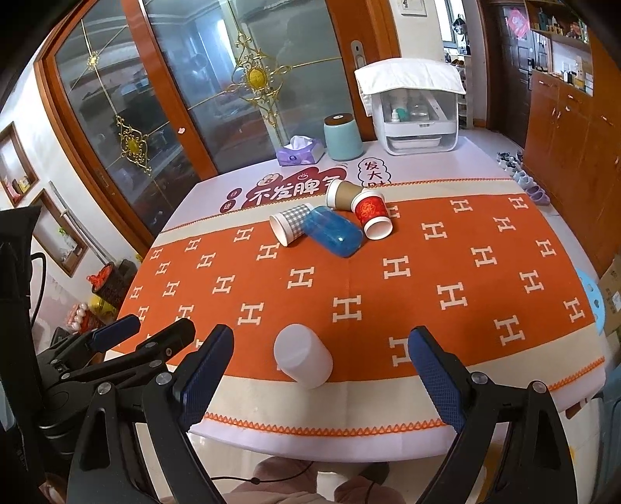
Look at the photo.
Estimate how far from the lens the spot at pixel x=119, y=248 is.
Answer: 49.6 inches
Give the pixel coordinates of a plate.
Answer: can't see any plate
